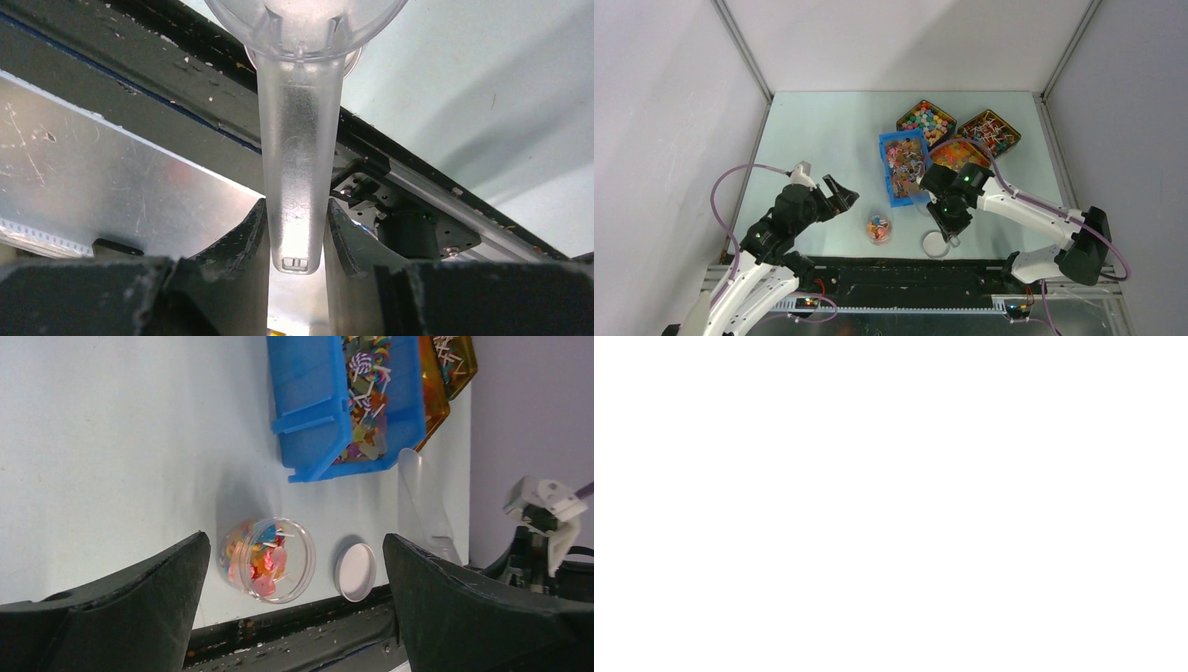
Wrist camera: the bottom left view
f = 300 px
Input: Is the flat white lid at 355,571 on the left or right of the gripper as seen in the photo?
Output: right
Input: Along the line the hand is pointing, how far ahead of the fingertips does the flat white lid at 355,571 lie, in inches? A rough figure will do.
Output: 5 inches
